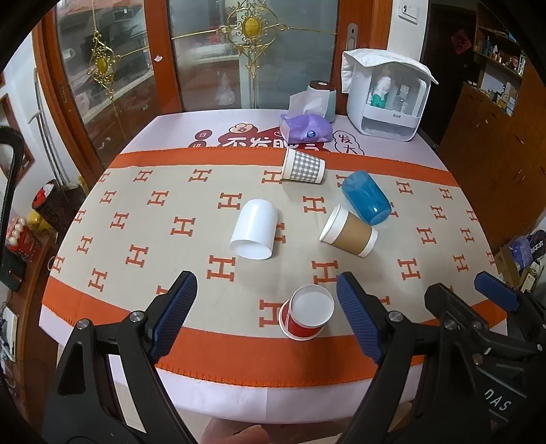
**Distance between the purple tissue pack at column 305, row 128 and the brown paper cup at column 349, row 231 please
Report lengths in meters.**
0.360

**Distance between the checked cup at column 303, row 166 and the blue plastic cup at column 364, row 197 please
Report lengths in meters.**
0.144

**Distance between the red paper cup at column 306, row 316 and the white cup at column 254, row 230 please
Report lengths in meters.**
0.155

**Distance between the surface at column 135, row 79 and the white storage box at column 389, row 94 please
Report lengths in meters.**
2.028

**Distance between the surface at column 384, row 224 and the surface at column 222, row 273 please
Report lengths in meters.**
0.346

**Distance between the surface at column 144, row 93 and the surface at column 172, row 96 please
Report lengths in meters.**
1.351

